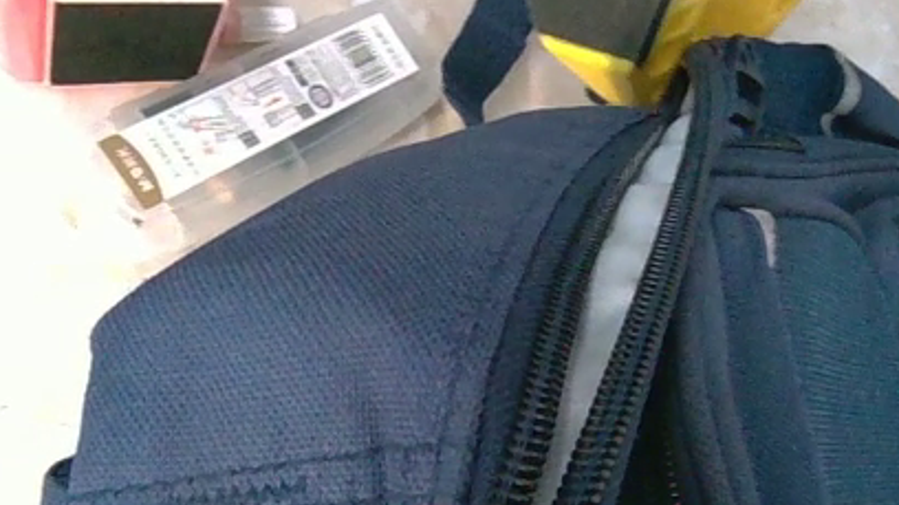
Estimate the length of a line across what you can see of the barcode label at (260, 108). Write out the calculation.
Physical span ≈ 2.5 cm
Edge pixels: (243, 73), (278, 142)
Span in pixels = √((278 - 243)² + (142 - 73)²) = 77 px
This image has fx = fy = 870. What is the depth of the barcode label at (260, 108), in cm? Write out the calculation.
Distance = focal length · physical span / span in pixels = 870 · 2.5 / 77 = 28.2 cm
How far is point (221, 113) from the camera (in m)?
0.268
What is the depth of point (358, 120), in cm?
29.0
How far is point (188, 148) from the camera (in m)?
0.262
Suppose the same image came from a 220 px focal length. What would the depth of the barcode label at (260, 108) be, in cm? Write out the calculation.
Distance = focal length · physical span / span in pixels = 220 · 2.5 / 77 = 7.1 cm
